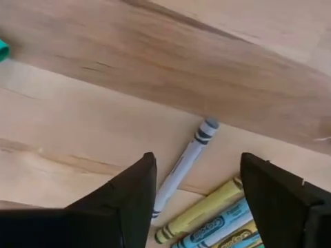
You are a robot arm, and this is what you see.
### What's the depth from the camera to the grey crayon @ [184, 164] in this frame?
136 millimetres

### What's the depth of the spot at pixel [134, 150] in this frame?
132 millimetres

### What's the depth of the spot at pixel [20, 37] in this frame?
105 millimetres

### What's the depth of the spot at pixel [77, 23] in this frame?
102 millimetres

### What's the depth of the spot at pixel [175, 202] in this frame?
151 millimetres

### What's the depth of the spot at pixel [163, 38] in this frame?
105 millimetres

